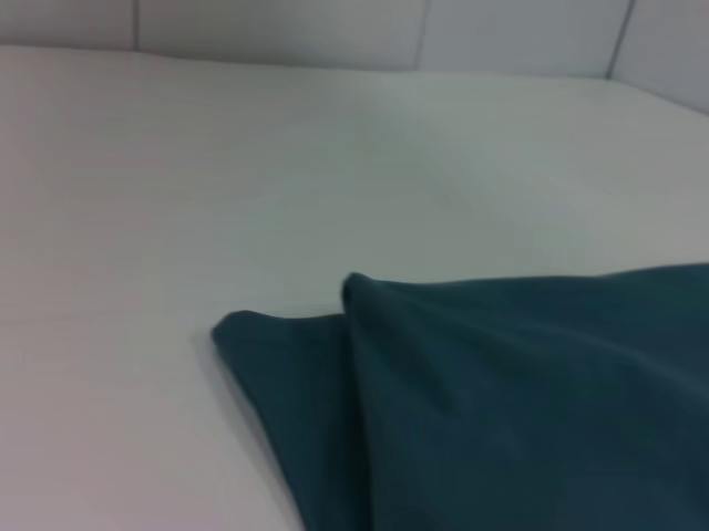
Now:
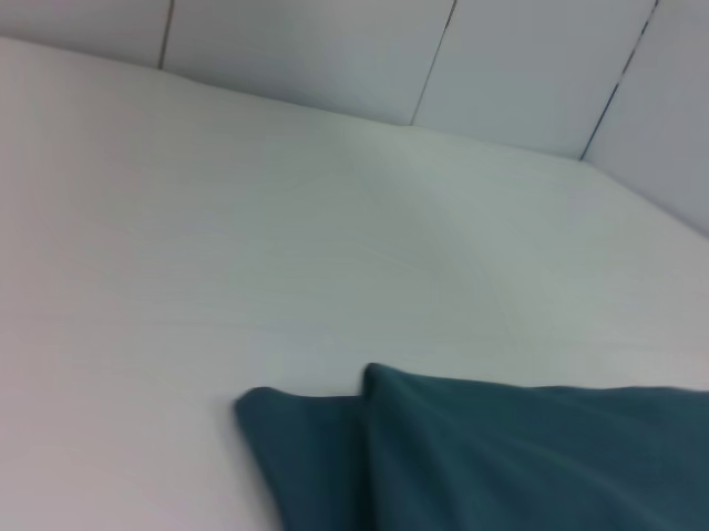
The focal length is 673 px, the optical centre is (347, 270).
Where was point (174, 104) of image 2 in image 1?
[148, 83]
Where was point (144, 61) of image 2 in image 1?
[117, 46]
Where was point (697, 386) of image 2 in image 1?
out of view
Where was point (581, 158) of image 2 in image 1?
[607, 76]
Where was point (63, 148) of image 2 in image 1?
[19, 142]
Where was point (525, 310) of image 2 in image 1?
[561, 241]
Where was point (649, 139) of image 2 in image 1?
[679, 42]
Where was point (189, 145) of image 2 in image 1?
[164, 121]
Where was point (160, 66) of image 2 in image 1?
[134, 48]
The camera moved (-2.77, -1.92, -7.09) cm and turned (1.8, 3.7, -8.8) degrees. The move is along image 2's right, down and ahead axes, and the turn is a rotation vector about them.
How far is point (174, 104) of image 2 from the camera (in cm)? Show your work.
Match in image 1: (148, 83)
Lens distortion: small
With the camera's turn undone = (148, 83) rotated by (-1.8, -3.7, 8.8) degrees = (132, 70)
Disparity in x = 132 - 174 = -42 px
Pixels from centre = 132 - 347 = -215 px
Depth = (focal length × move right - pixels from centre × move ahead) / disparity = (673 × (-2.77) - (-215) × (-7.09)) / (-42) = (-1864.21 - 1524.35) / (-42) = -3388.56 / (-42) = 80.7 cm
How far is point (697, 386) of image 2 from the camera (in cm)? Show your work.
Match in image 1: out of view, so can't triangulate
Depth by eye ≈ 57.3 cm
